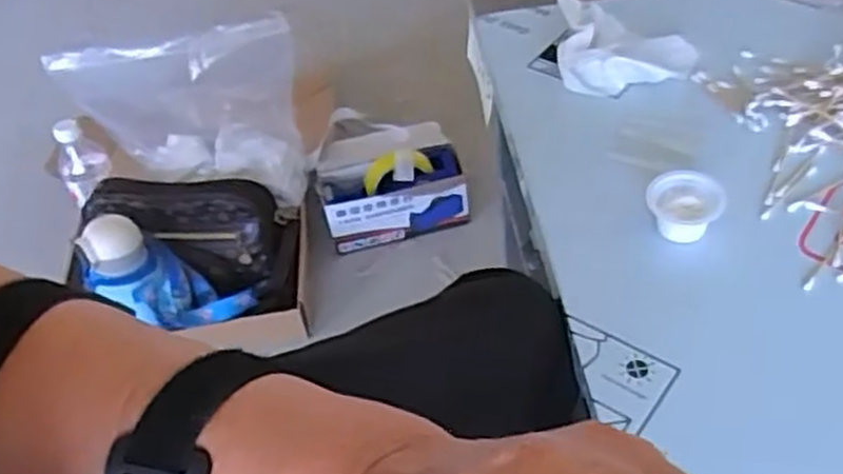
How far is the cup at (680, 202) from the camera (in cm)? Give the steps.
Endpoints: (645, 201), (726, 201)
Actual span: about 5.8 cm
Span in the image = 726 - 645 = 81 px
Focal length: about 810 px
Distance from the camera = focal length * actual span / span in the image = 810 * 5.8 / 81 = 58.0 cm
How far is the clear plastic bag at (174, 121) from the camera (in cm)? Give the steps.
Endpoints: (41, 63), (295, 63)
Actual span: about 34.0 cm
Span in the image = 295 - 41 = 254 px
Distance from the camera = focal length * actual span / span in the image = 810 * 34.0 / 254 = 108.4 cm
